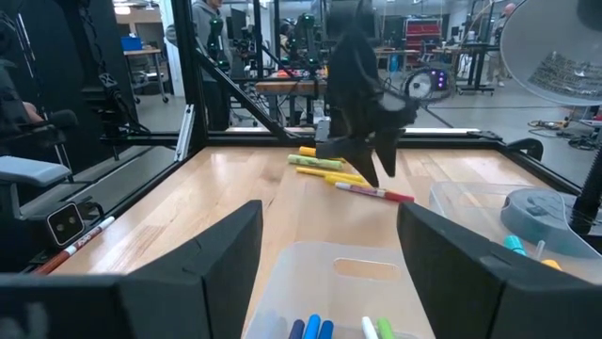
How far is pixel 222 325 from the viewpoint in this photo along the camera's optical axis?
0.07 metres

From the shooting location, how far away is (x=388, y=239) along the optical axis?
0.41m

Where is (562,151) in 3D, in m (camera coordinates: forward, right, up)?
(2.278, 2.034, 0.127)

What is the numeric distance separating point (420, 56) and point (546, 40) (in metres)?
3.98

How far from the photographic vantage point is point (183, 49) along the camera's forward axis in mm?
709

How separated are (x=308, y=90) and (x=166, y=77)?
2516 mm

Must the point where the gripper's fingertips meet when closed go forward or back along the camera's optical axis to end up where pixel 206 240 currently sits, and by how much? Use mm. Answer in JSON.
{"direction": "back", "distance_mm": 35}

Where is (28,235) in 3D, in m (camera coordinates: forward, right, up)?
(0.394, -0.347, -0.089)

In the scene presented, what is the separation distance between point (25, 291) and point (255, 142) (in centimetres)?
74.9

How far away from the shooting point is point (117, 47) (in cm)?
252.1

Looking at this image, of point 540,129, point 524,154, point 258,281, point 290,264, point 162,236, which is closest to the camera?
point 290,264

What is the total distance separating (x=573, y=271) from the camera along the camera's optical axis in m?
0.34

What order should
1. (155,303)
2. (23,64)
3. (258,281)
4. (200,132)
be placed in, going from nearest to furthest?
(155,303) → (258,281) → (200,132) → (23,64)

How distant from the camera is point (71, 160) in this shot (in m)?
2.13

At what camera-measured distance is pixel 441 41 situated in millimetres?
3763

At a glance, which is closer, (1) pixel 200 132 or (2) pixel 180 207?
(2) pixel 180 207

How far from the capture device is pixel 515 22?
31.0 cm

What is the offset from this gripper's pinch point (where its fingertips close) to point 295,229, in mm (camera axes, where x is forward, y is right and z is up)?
(327, -8, -69)

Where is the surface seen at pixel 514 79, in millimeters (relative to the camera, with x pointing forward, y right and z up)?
(335, 244, 98)

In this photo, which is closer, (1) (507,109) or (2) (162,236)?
(2) (162,236)

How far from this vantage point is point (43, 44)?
189.5cm

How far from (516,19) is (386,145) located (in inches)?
8.93

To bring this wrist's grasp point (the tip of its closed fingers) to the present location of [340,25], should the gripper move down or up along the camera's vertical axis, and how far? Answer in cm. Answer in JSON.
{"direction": "up", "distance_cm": 21.5}

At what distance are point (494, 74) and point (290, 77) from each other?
128.13 inches

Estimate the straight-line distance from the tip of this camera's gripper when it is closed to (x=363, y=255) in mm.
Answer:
177

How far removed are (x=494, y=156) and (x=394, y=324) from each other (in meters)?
0.53

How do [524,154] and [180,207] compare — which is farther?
[524,154]
